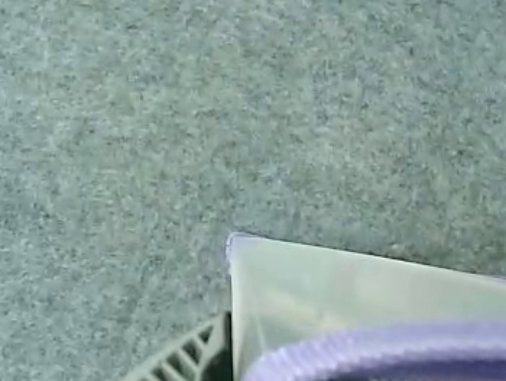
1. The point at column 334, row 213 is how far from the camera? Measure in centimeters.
30 cm
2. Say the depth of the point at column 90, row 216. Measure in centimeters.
29 cm
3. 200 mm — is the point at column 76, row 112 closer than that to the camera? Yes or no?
no
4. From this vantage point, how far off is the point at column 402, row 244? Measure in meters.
0.30 m
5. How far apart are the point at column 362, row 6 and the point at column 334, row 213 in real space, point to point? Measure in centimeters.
12 cm
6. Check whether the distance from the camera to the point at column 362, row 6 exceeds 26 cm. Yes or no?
yes
